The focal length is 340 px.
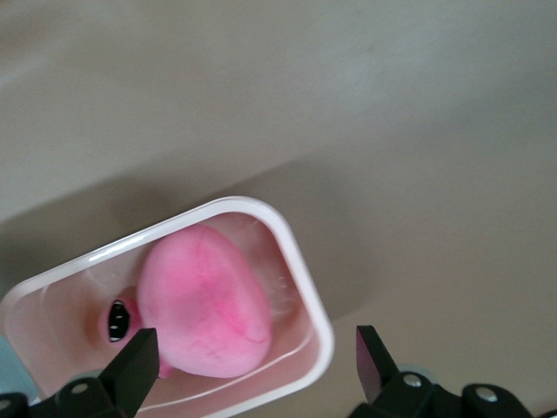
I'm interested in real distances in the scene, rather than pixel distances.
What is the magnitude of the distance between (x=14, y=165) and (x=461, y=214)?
62.5 centimetres

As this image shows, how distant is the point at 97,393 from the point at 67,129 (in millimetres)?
438

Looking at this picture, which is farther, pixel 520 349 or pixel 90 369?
pixel 520 349

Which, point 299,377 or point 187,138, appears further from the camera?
point 187,138

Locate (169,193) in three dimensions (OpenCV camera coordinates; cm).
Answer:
(-15.3, -2.3, 46.3)

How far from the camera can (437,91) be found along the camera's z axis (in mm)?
446

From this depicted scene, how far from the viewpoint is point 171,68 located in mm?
428

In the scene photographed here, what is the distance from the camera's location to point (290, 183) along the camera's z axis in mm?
468

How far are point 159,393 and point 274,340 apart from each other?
0.542 ft

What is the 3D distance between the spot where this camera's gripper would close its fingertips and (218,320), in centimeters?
20.6

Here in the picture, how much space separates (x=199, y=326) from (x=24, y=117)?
35.5 centimetres

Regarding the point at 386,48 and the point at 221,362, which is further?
the point at 386,48

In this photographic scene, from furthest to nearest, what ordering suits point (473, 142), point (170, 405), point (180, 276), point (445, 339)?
point (445, 339) > point (473, 142) > point (170, 405) > point (180, 276)

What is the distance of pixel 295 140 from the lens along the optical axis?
45.5cm

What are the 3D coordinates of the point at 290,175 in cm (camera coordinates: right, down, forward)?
(1.3, -4.8, 46.5)

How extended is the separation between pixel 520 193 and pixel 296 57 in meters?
0.38

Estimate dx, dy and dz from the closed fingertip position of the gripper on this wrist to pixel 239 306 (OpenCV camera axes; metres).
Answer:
(-0.033, 0.043, 0.197)

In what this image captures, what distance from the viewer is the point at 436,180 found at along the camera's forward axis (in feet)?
1.56

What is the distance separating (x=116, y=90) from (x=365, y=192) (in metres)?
0.36

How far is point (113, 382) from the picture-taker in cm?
11.3

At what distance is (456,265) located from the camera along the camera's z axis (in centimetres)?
50.7

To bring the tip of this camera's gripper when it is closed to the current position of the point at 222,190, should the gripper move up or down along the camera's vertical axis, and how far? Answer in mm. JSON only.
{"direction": "up", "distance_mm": 87}

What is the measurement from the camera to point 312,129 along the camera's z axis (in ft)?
1.48

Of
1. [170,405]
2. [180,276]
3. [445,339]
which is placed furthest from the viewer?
[445,339]

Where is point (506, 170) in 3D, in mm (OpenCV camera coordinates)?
(322, -57, 475)

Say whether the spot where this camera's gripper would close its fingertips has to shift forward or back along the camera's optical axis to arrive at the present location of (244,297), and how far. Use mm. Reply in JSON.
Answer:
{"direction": "forward", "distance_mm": 201}

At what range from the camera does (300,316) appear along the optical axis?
46.3 cm
